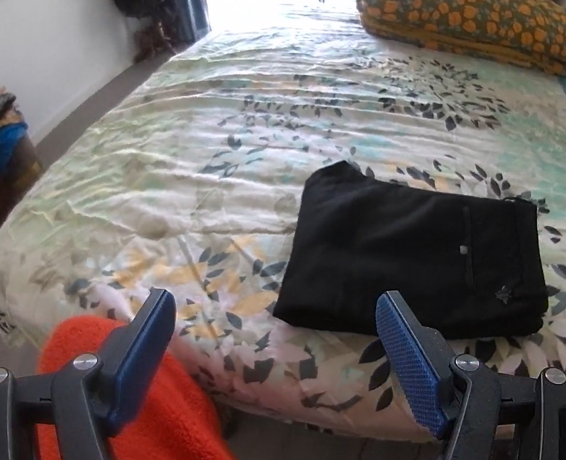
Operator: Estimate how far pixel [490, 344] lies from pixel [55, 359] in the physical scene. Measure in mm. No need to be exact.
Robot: About 445 mm.
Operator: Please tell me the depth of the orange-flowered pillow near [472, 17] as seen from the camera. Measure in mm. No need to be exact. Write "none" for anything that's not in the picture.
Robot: About 816 mm.
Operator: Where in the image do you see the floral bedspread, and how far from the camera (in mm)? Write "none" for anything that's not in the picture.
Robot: [277, 130], 631 mm
